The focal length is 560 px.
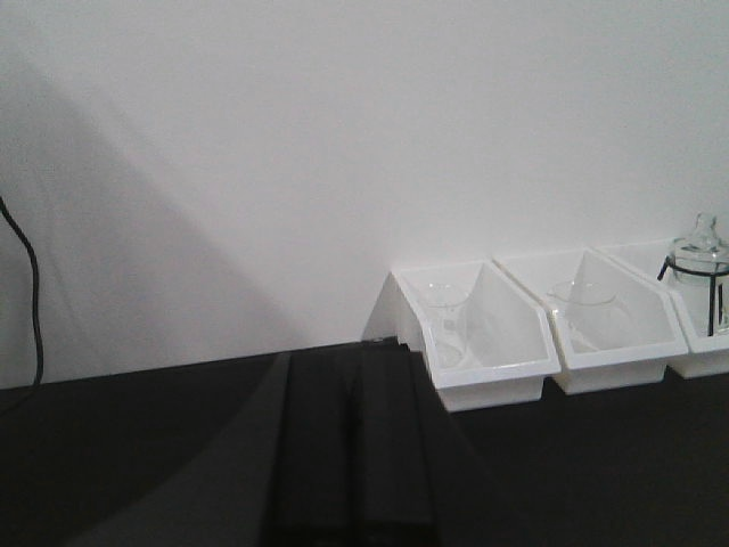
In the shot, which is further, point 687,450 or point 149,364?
point 149,364

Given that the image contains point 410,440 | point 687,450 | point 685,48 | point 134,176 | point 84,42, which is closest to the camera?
point 410,440

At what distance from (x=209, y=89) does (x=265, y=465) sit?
0.708 meters

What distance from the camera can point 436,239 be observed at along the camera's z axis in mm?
836

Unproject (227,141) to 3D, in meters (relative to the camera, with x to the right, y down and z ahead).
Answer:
(-0.166, -0.140, 0.746)

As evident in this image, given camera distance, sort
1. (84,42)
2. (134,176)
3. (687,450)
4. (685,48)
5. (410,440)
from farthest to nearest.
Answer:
1. (685,48)
2. (134,176)
3. (84,42)
4. (687,450)
5. (410,440)

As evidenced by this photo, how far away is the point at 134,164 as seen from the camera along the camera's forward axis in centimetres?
73.8

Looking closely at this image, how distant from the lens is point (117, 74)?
703mm

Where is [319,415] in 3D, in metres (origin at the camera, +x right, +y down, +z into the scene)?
(-0.005, 0.028, 0.093)

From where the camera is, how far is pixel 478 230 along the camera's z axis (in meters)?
0.842

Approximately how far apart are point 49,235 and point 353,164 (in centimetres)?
41.5

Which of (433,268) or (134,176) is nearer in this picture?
(134,176)

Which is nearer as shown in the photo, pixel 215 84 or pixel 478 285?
pixel 215 84

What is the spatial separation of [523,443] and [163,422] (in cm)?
43.2

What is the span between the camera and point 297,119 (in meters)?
0.750

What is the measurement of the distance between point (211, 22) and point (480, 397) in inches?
22.21

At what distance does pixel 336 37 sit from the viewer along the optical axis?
72.4 centimetres

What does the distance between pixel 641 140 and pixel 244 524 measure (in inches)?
35.69

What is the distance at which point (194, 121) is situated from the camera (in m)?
0.733

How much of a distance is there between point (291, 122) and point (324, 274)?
8.78 inches

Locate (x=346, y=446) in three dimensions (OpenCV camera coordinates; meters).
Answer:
(-0.001, 0.031, 0.087)

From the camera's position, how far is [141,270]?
30.71 inches

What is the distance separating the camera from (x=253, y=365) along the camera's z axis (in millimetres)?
816
